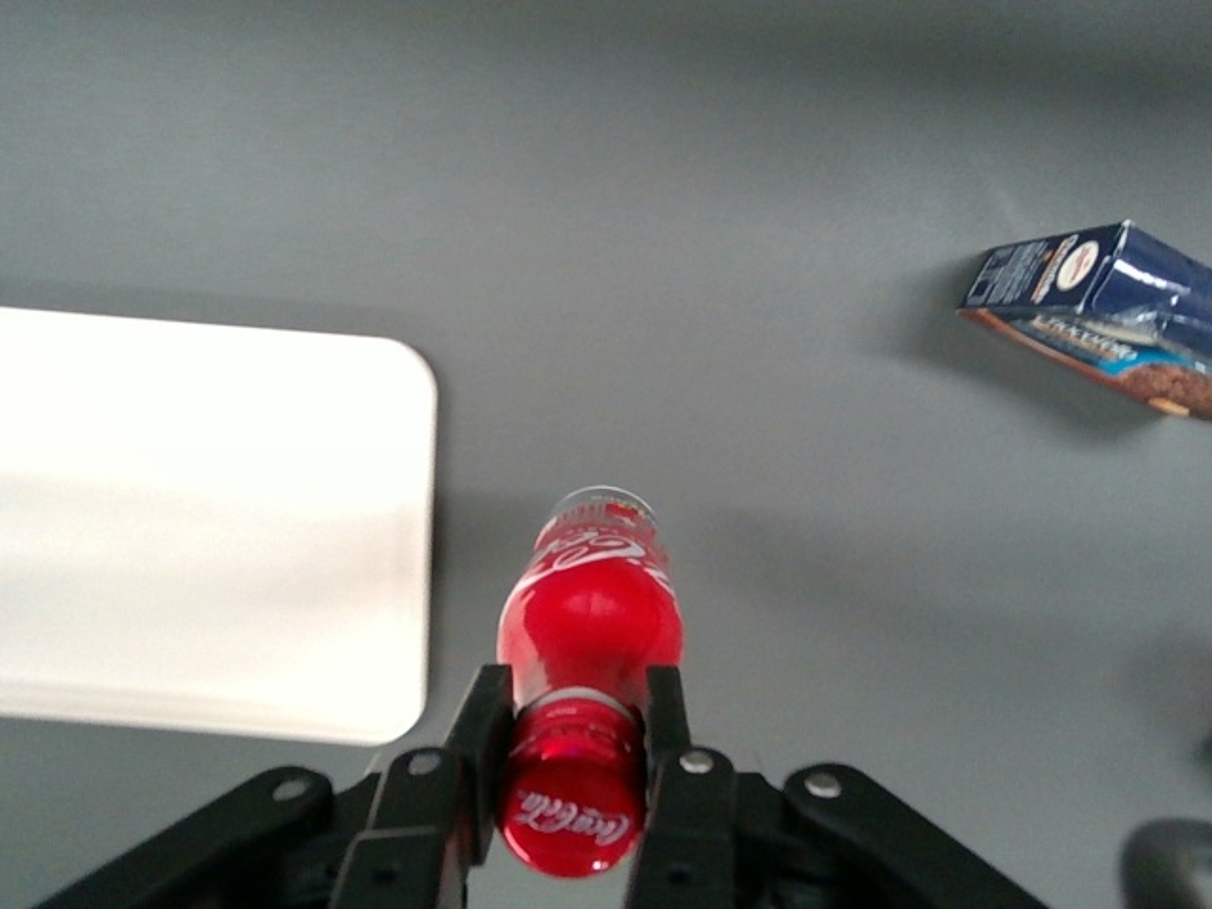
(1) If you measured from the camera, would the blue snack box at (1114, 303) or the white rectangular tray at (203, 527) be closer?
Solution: The blue snack box.
